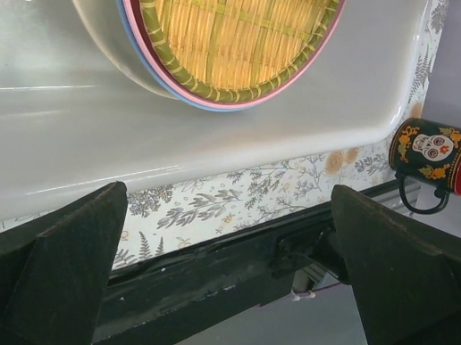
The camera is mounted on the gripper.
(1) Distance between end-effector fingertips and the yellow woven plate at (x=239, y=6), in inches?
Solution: 6.1 in
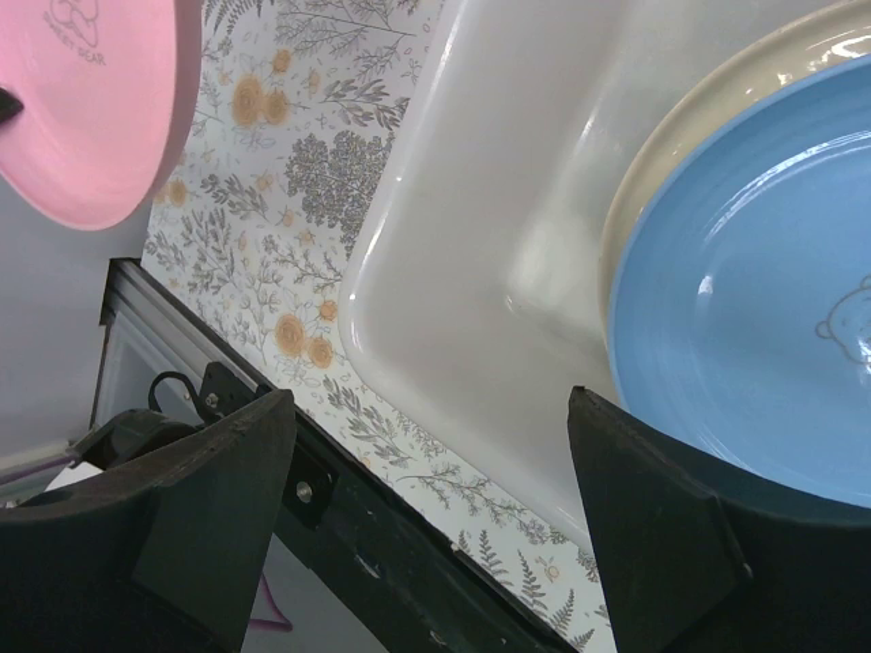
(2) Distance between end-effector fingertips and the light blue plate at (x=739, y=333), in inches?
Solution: 6.0 in
